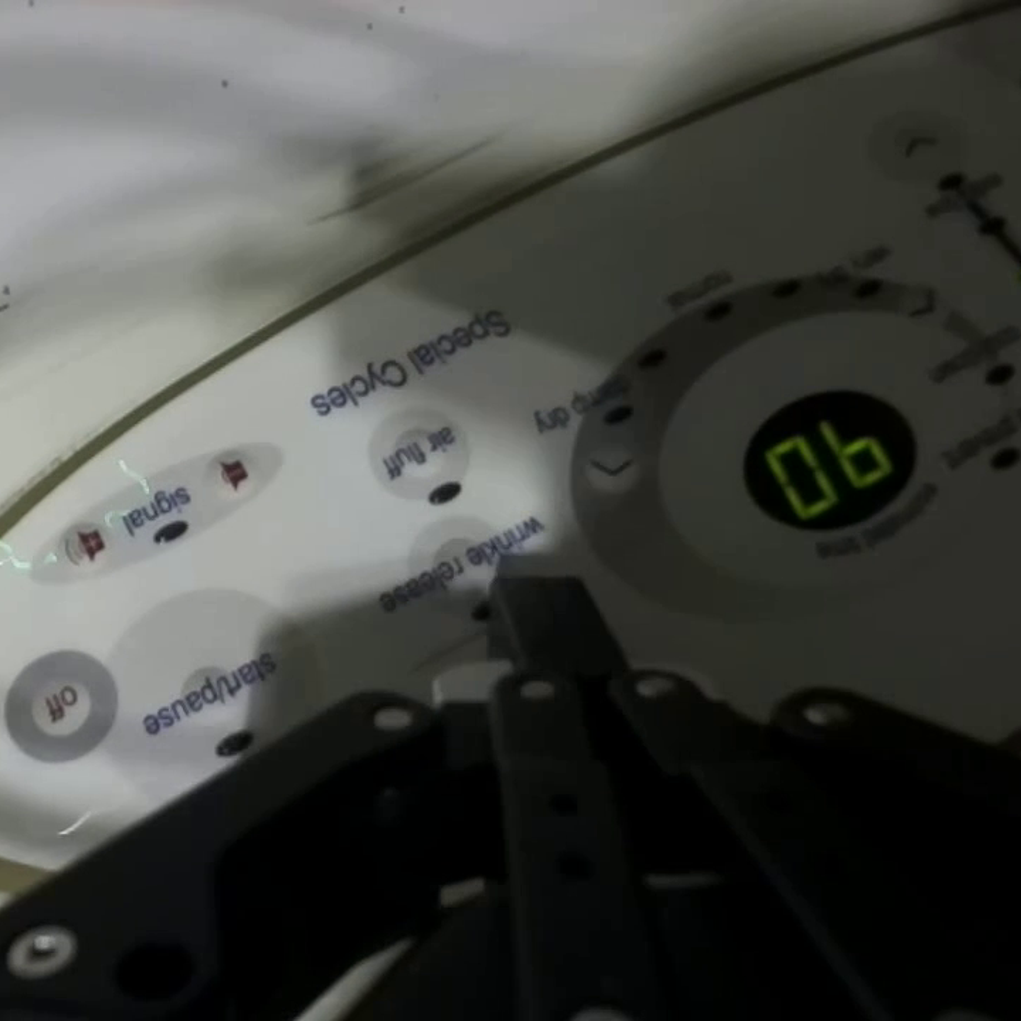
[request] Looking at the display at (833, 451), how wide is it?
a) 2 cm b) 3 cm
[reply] b
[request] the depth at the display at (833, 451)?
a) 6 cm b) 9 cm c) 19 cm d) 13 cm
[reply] c
